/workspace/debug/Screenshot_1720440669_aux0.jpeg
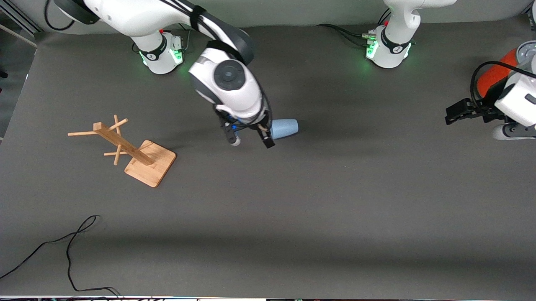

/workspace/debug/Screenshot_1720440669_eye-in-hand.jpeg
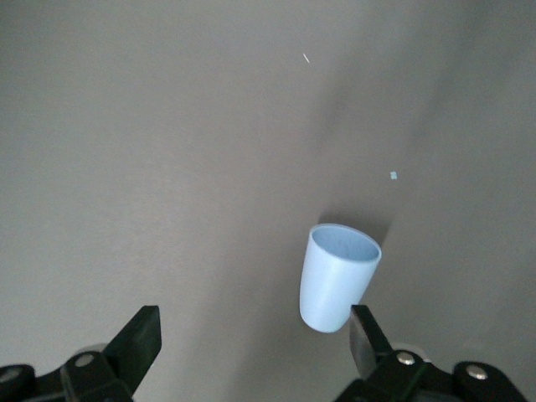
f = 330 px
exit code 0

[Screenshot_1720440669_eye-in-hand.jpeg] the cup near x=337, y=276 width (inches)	2.6
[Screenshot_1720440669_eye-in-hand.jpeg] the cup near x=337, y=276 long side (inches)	4.7
